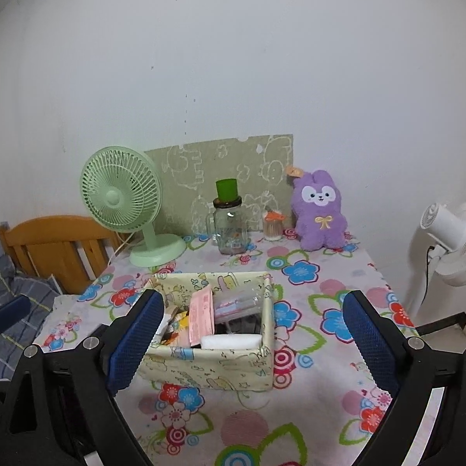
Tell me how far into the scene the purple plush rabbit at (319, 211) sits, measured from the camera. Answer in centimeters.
57.7cm

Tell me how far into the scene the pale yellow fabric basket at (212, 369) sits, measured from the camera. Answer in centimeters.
24.0cm

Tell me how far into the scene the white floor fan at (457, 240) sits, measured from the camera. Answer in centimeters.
52.0cm

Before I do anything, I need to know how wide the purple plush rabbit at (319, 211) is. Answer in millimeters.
124mm

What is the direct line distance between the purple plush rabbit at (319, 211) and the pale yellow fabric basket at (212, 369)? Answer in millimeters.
446mm

